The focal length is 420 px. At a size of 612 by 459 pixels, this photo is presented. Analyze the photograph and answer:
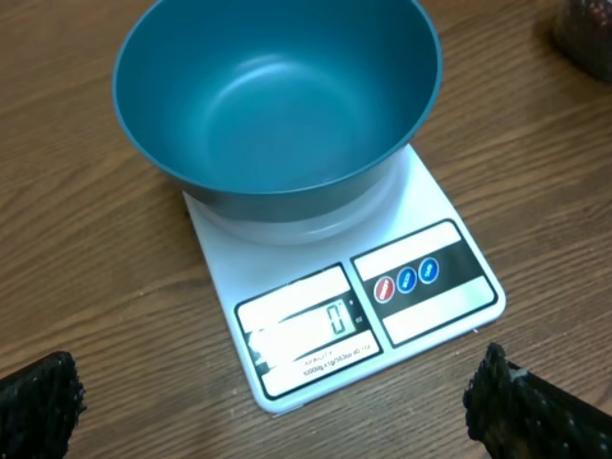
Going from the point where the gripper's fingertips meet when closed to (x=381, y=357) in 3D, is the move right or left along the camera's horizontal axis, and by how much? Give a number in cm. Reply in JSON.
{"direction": "right", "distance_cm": 4.7}

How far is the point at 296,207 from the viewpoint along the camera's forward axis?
19.3cm

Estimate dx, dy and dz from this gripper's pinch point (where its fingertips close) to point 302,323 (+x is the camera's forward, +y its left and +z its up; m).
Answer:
(0.136, -0.004, -0.018)

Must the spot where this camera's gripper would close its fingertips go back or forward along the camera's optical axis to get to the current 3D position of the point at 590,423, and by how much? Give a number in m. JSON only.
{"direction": "back", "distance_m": 0.028}

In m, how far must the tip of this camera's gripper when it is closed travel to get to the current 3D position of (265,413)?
0.149

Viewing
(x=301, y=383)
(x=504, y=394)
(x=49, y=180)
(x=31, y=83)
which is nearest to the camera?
(x=504, y=394)

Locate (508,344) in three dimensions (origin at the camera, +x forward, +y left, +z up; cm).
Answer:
(24.1, -11.4, -6.6)

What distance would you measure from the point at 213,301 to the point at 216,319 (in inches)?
0.46

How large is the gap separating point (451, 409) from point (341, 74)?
214mm

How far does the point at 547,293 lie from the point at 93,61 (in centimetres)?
40.2

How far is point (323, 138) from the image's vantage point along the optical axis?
26.7 centimetres

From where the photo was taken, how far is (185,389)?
9.19 inches

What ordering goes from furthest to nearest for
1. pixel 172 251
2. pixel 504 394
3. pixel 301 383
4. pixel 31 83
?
pixel 31 83, pixel 172 251, pixel 301 383, pixel 504 394

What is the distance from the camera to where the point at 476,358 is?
0.237m

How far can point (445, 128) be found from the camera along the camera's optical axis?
0.313 m

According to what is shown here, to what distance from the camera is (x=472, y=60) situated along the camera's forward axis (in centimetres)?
34.4

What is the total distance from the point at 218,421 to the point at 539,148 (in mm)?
280

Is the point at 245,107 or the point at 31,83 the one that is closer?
the point at 245,107

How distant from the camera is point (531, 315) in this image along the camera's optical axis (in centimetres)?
24.8

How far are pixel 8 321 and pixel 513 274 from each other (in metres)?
0.320

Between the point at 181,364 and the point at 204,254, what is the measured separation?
71mm

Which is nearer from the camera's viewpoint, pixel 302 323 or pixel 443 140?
pixel 302 323

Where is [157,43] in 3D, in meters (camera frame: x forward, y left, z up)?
(0.235, 0.086, 0.108)

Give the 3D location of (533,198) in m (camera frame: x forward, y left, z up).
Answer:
(0.284, -0.151, 0.021)

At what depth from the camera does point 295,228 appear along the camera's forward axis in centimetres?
23.5

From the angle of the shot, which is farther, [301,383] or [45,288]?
[45,288]

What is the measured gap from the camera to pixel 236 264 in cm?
24.4
